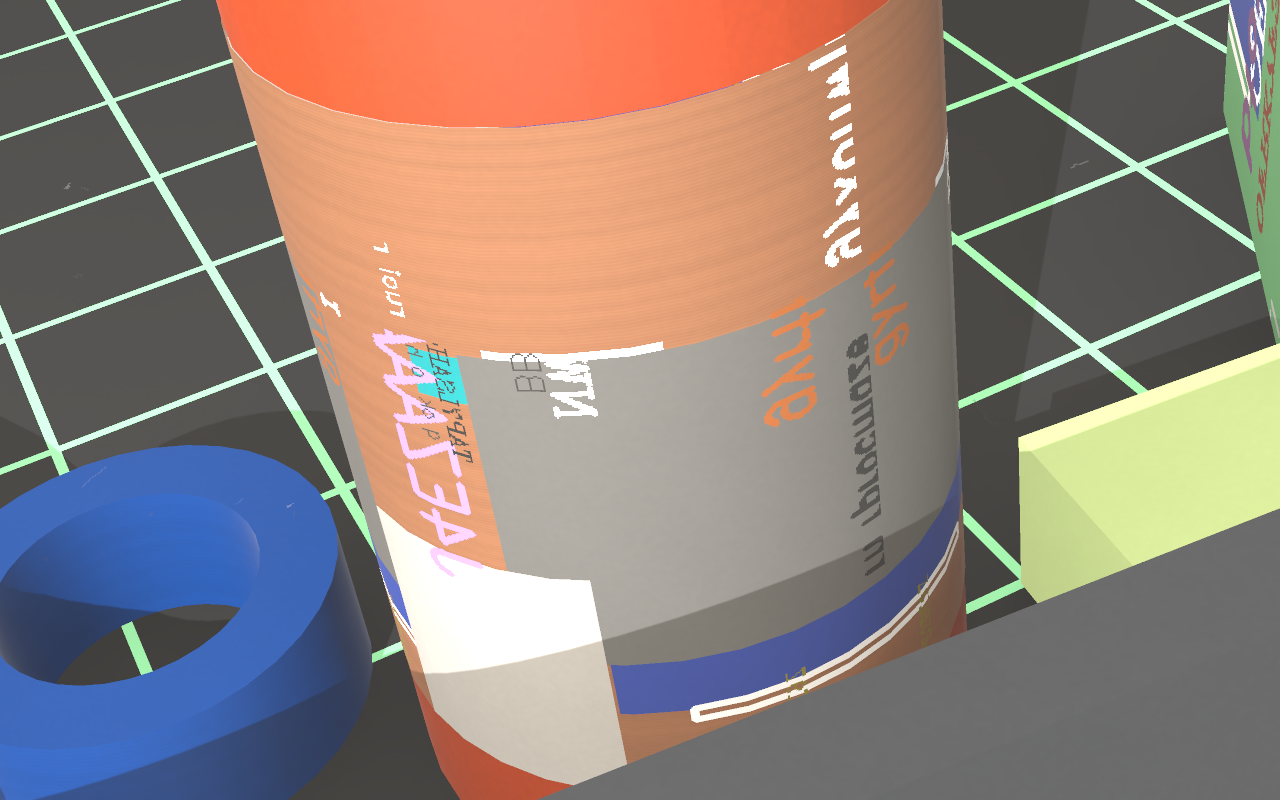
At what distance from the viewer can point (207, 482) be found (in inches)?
9.67

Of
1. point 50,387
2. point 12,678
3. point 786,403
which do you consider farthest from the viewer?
point 50,387

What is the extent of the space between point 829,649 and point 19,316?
0.172 meters

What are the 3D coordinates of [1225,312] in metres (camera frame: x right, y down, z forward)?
(0.081, -0.012, 0.276)

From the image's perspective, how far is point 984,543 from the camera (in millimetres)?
247

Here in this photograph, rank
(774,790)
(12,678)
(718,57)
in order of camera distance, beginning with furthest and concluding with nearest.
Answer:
(12,678)
(718,57)
(774,790)

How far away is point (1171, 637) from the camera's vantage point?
12.9cm

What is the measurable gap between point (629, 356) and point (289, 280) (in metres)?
0.156

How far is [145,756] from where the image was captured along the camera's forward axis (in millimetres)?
215

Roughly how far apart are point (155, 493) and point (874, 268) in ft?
0.358

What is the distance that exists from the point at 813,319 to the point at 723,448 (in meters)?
0.014

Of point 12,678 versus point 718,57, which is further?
point 12,678

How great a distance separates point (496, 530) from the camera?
18.4 centimetres

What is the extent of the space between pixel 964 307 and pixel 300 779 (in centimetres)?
11.7

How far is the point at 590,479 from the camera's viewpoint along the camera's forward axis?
0.177m

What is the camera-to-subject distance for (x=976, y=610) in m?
0.238

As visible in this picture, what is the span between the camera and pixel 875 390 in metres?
0.182

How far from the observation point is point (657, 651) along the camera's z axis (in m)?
0.190

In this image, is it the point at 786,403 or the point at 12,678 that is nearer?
the point at 786,403

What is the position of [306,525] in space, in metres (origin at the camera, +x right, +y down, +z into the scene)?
(-0.040, 0.015, 0.237)

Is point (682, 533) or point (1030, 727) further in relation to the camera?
point (682, 533)

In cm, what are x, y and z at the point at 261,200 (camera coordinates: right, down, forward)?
(-6.3, -3.3, 33.4)

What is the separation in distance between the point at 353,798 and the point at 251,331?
0.323 ft
